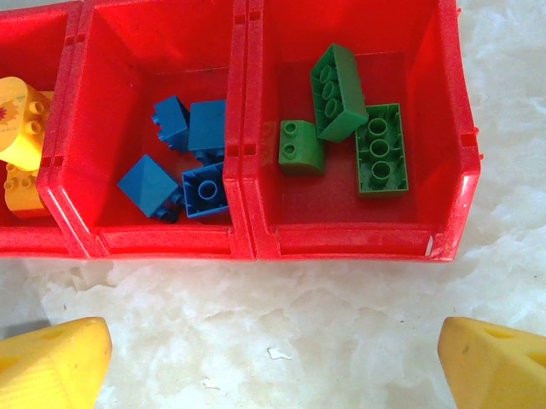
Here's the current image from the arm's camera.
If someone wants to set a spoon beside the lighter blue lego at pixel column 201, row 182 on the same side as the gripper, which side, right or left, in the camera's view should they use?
right
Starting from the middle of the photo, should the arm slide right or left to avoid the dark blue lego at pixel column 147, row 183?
right
